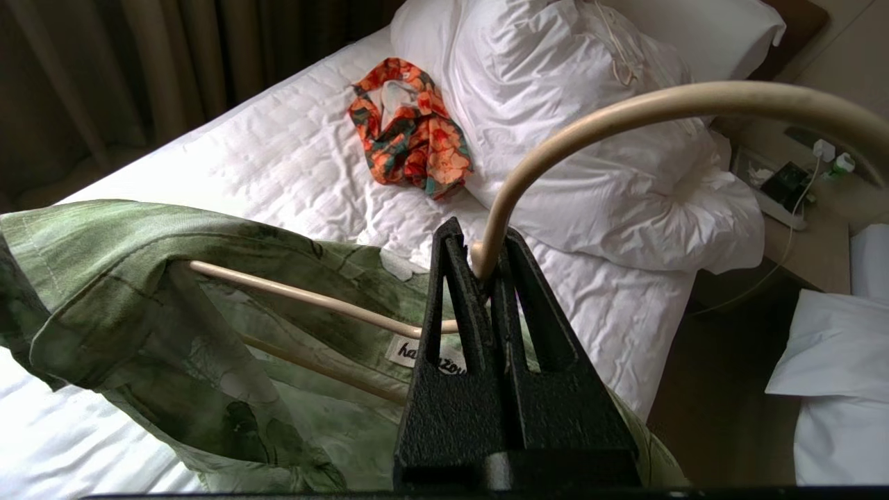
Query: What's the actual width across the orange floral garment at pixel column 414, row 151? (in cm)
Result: 22.9
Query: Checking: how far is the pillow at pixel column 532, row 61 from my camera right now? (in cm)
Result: 97.8
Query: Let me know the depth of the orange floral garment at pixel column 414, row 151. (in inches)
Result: 41.0
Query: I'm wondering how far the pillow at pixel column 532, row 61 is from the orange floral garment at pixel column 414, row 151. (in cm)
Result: 32.6
